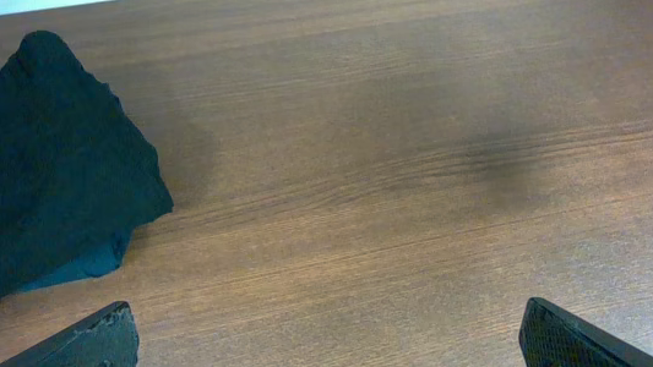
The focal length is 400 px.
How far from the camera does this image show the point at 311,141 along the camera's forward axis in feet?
1.573

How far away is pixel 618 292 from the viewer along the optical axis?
0.389 meters

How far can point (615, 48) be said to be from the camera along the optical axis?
564mm

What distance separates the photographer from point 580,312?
1.247ft

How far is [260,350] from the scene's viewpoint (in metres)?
0.363

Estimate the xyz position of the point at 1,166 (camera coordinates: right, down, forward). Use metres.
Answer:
(-0.302, -0.015, 0.370)

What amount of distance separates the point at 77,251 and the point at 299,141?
25.3 centimetres

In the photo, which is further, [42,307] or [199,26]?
[199,26]

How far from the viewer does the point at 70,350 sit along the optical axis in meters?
0.073

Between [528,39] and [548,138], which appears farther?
[528,39]

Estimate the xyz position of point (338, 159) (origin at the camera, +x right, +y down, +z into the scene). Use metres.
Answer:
(0.014, -0.028, 0.466)

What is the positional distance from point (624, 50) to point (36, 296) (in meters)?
0.794

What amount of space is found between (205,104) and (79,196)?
20.0 cm

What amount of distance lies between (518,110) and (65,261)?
1.736ft

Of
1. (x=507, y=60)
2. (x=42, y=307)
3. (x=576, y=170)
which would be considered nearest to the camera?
(x=42, y=307)

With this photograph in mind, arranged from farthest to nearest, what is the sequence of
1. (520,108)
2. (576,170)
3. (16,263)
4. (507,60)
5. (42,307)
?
(507,60) > (520,108) > (576,170) > (42,307) > (16,263)

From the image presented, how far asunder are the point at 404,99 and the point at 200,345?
368 millimetres

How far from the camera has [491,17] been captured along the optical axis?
59.5 cm

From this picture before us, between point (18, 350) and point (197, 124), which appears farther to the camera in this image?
point (197, 124)

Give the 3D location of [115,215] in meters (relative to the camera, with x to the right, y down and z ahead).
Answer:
(-0.192, 0.030, 0.363)

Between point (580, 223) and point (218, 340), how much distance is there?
15.51 inches

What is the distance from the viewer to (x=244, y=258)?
40.6 centimetres

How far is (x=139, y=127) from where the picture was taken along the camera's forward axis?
490 mm
